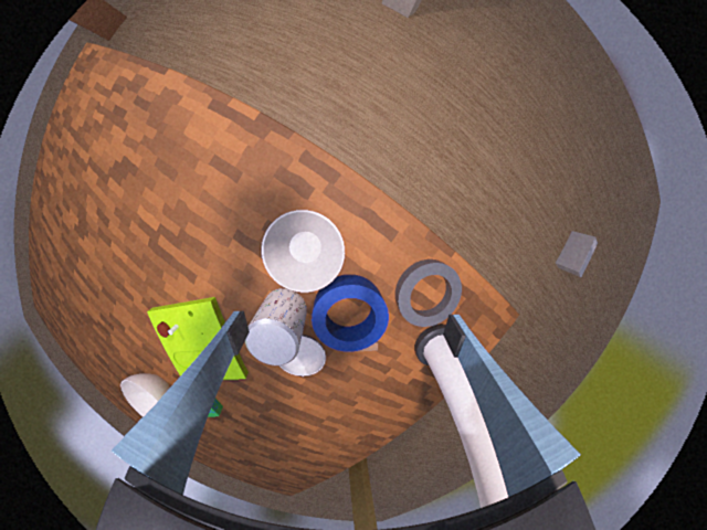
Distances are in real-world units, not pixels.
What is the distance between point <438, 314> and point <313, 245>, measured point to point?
23.8 cm.

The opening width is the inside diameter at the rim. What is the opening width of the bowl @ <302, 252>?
11.1 cm.

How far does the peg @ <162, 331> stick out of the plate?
1.2 cm.

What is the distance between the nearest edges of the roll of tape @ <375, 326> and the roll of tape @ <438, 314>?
2.2 cm.

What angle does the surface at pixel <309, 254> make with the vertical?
89°.

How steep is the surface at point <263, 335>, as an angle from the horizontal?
0°.

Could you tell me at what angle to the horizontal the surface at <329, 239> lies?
48°.

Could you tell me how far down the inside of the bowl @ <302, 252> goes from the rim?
3.6 cm.

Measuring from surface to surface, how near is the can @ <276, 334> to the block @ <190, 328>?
8.9 cm.

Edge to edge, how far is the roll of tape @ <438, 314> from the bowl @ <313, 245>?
10.3 cm.

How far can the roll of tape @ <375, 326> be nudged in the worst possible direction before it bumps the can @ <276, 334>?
1.2 cm.

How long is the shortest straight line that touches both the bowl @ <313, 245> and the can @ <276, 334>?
1.7 cm.

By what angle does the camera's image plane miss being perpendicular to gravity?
17°.

